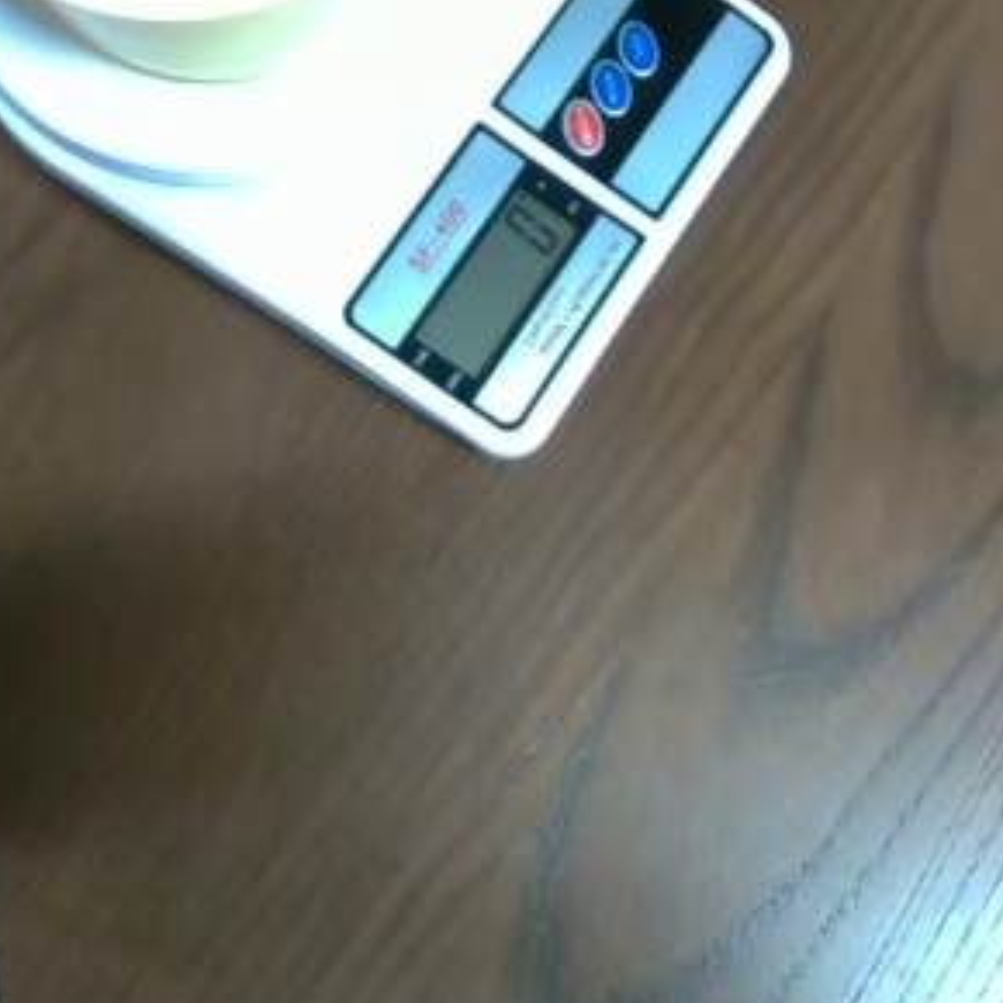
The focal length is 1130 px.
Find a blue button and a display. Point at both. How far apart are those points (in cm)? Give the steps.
Blue button: at (634, 43), depth ≈ 31.3 cm
Display: at (520, 250), depth ≈ 30.2 cm
Difference across the image ≈ 6.9 cm
Depth difference = 31.3 − 30.2 = 1.1 cm
Distance = √(difference across the image² + depth difference²) = √(6.9² + 1.1²) = 7.0 cm
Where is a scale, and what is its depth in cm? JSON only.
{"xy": [434, 188], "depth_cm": 30.0}
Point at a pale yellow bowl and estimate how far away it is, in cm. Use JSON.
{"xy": [198, 15], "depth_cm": 23.9}
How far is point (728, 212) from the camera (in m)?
0.326
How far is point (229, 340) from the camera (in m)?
0.313
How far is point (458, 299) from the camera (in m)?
0.298
